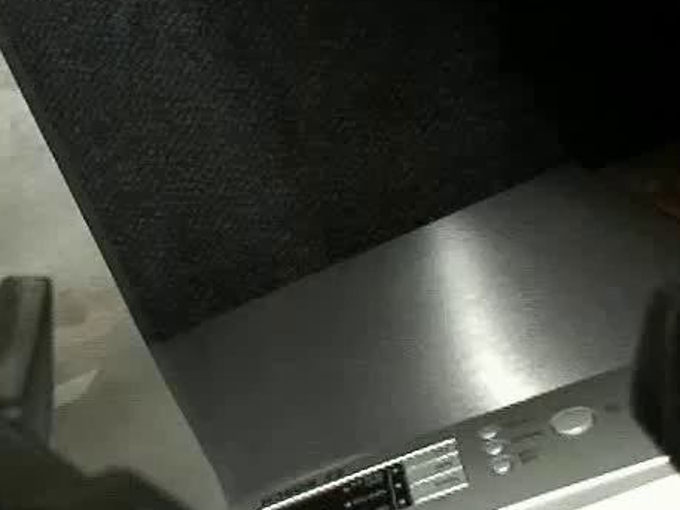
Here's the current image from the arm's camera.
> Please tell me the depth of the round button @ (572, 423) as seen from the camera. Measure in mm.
604
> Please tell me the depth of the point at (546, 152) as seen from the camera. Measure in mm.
1315
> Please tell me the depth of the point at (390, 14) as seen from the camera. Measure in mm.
1285
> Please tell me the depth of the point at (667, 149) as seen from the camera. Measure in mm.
1195
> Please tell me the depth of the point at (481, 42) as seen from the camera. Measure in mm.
1291
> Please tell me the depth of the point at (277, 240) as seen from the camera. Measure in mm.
1330
